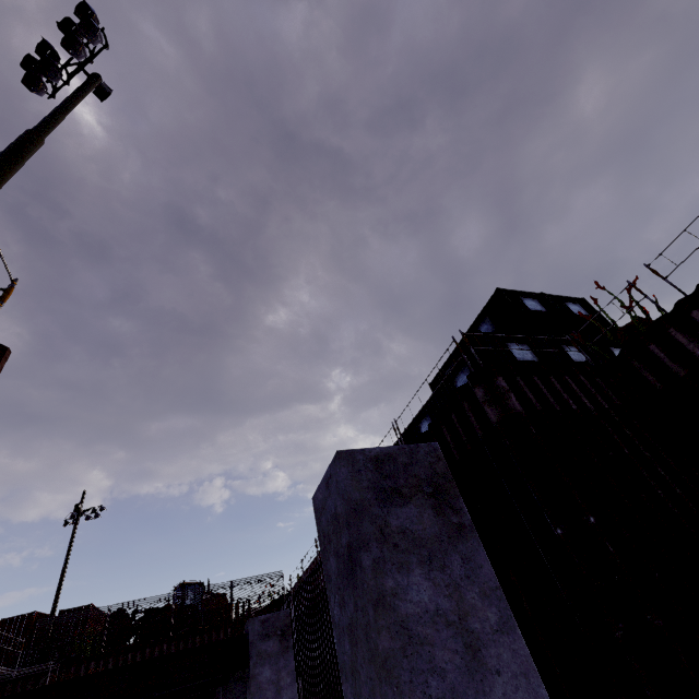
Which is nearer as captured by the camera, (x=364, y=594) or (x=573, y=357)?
(x=364, y=594)

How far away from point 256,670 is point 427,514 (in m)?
5.01

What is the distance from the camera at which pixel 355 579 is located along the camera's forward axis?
1503mm

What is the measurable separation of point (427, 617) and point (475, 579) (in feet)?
0.96

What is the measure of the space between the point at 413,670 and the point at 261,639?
5.04m

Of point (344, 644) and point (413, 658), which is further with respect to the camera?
point (344, 644)

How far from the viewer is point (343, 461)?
5.69 feet

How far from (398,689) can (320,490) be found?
37.1 inches

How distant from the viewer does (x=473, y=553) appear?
63.1 inches

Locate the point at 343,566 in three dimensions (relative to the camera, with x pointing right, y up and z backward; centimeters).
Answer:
(-3, -102, -164)

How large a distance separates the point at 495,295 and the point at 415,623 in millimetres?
13887

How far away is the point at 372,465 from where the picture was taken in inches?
69.5

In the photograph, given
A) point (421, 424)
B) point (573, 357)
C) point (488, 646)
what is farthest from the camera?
point (421, 424)

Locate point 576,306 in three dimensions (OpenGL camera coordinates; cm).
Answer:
(947, 180, -1461)

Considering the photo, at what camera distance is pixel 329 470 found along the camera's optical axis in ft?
6.14

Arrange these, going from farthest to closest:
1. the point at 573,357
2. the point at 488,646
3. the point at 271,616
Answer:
the point at 573,357
the point at 271,616
the point at 488,646

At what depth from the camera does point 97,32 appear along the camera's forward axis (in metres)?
9.66

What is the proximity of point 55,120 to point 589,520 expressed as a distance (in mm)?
13627

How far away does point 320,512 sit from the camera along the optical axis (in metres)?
1.99

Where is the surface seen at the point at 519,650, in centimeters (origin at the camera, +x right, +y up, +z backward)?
(67, -119, -138)

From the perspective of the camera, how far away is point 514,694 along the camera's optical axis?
1281 millimetres

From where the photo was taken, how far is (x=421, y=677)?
1236 mm

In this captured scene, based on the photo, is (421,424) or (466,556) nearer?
(466,556)
